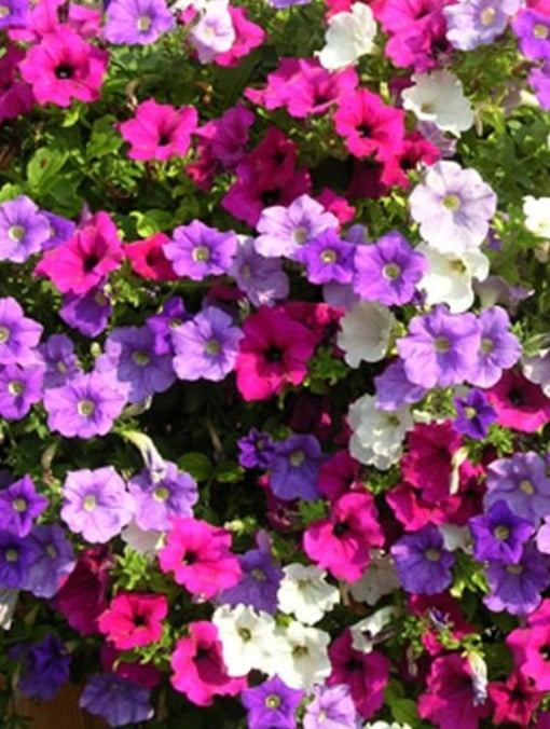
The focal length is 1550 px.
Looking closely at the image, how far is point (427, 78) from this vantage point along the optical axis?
220 centimetres

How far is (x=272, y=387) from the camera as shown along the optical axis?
2104 mm

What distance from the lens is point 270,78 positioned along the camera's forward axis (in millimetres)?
2234

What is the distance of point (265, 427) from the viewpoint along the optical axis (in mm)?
2203

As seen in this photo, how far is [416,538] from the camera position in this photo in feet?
6.83

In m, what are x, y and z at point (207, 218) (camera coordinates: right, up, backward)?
(-0.10, 0.22, -2.30)

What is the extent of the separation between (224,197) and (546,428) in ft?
1.83

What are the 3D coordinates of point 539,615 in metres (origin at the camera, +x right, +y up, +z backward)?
(0.35, -0.33, -2.06)

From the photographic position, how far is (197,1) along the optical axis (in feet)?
7.66

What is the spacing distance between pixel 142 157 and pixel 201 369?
0.33m

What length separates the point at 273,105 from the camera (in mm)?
2168

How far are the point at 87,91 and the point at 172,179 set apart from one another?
0.59 ft

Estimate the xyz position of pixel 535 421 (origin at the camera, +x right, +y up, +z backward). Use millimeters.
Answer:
(349, -76, -2082)

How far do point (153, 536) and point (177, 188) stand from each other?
0.51 metres

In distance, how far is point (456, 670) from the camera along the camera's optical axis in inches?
82.2

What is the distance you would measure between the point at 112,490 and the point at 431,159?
2.14ft

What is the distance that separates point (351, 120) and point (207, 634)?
2.39 feet

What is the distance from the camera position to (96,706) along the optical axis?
220 cm
